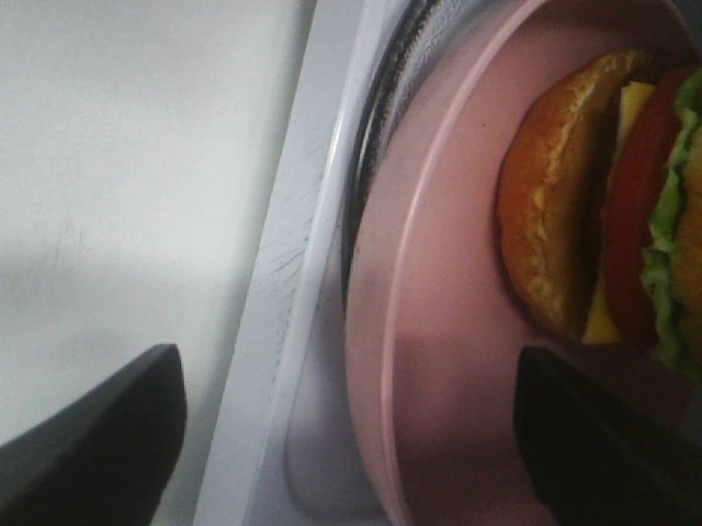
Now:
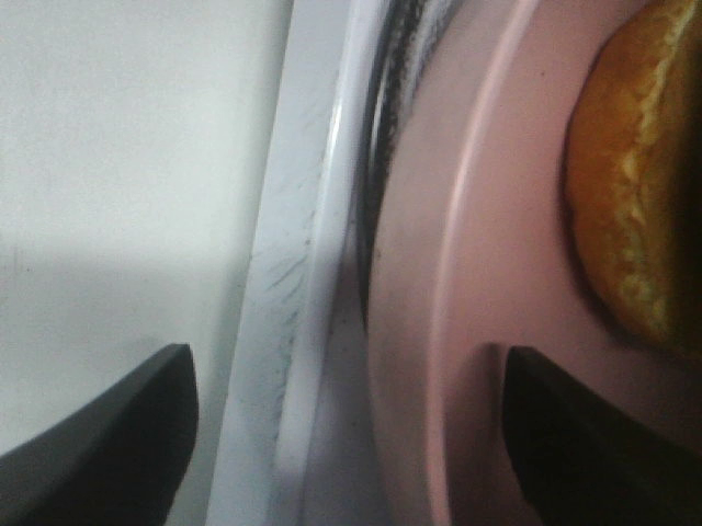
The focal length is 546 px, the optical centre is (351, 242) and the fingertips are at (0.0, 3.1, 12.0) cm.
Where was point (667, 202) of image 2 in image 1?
[564, 226]
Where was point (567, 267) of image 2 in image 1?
[496, 270]
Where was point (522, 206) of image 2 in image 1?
[464, 223]
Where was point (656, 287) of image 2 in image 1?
[555, 287]
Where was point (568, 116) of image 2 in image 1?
[502, 158]
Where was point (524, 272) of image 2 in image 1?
[462, 271]
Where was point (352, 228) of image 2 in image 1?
[338, 232]
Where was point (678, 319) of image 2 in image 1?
[571, 312]
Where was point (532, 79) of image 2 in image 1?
[476, 129]
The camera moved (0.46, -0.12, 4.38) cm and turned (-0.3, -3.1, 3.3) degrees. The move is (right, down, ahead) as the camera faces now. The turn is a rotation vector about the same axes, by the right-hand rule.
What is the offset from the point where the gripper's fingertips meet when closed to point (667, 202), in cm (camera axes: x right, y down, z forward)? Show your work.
Same point in image 1: (564, 226)
Lens distortion: small
Corrected for the turn = (564, 226) rotated by (0.3, 3.1, -3.3) degrees = (597, 209)
Parallax in x = 597 − 667 = -70 px
Pixels from centre = 597 − 351 = 246 px
Depth = (focal length × move right − pixels from centre × move ahead) ÷ parallax = (546 × 0.46 − 246 × 4.38) ÷ (-70) = (251.16 − 1077.48) ÷ (-70) = -826.32 ÷ (-70) = 11.8 cm
Right of the camera = (x − centre x) × depth ÷ focal length = (667 − 351) × 11.8 ÷ 546 = 6.8 cm
Down from the camera = (y − centre y) × depth ÷ focal length = (202 − 242) × 11.8 ÷ 546 = -0.9 cm
Offset = (right, down, depth) − fingertips = (6.8, -0.9, 11.8) − (0.0, 3.1, 12.0) = (6.8, -4.0, -0.2) cm
Between the fingers? no
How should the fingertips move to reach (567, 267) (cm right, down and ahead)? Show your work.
Same point in image 1: (496, 270)
Lens distortion: small
Corrected for the turn = (496, 270) rotated by (0.3, 3.1, -3.3) degrees = (529, 258)
Parallax in x = 529 − 567 = -38 px
Pixels from centre = 529 − 351 = 178 px
Depth = (focal length × move right − pixels from centre × move ahead) ÷ parallax = (546 × 0.46 − 178 × 4.38) ÷ (-38) = (251.16 − 779.64) ÷ (-38) = -528.48 ÷ (-38) = 13.9 cm
Right of the camera = (x − centre x) × depth ÷ focal length = (567 − 351) × 13.9 ÷ 546 = 5.5 cm
Down from the camera = (y − centre y) × depth ÷ focal length = (267 − 242) × 13.9 ÷ 546 = 0.6 cm
Offset = (right, down, depth) − fingertips = (5.5, 0.6, 13.9) − (0.0, 3.1, 12.0) = (5.5, -2.5, 1.9) cm
Between the fingers? no
